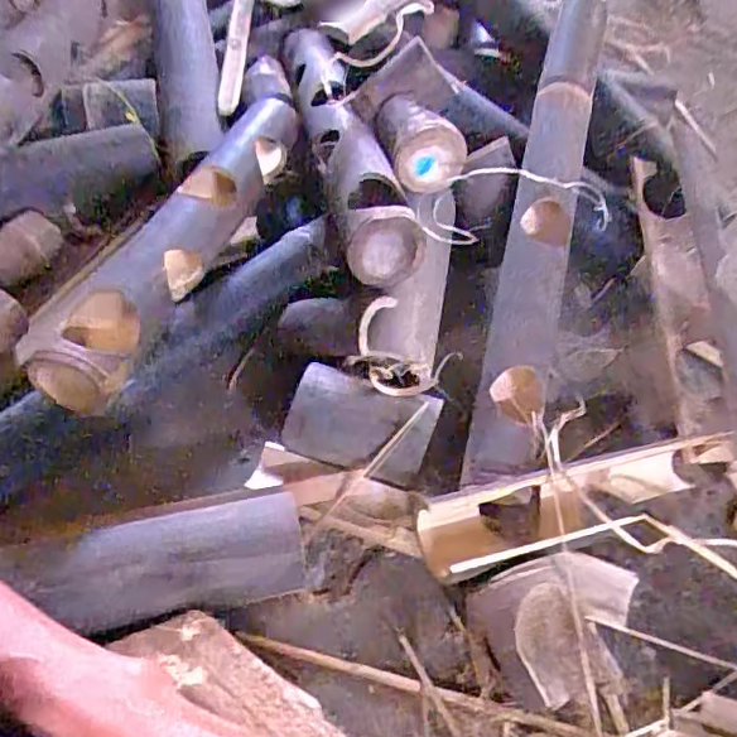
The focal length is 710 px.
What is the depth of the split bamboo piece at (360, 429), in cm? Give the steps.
Opposite edges: (291, 402), (428, 445)
Physical span: about 13.1 cm
Span in the image = sqrt((428 - 291)^2 + (445 - 402)^2) = 144 px
Depth = focal length * physical span / span in the image = 710 * 13.1 / 144 = 64.6 cm
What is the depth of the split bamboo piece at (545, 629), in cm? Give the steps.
Opposite edges: (466, 611), (629, 611)
Physical span: about 12.9 cm
Span in the image = 629 - 466 = 163 px
Depth = focal length * physical span / span in the image = 710 * 12.9 / 163 = 56.2 cm
